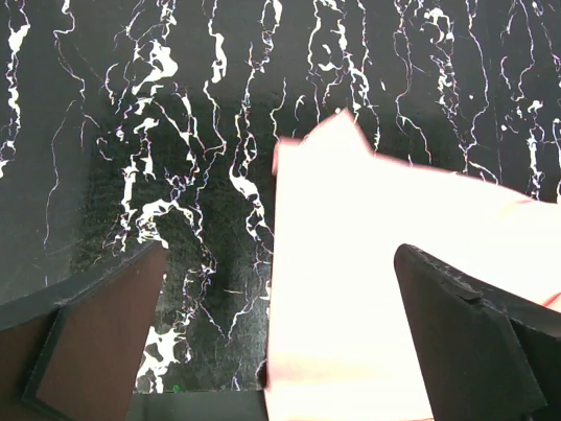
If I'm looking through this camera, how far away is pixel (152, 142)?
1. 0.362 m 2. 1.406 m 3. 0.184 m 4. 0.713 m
1.
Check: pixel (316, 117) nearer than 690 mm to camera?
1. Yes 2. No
1.
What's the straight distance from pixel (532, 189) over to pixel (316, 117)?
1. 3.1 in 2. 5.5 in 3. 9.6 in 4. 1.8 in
3.
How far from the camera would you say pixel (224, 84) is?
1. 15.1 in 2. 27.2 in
1.
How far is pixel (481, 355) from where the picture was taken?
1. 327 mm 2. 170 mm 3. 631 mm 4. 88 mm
4.
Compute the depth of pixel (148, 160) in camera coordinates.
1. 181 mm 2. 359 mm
2.
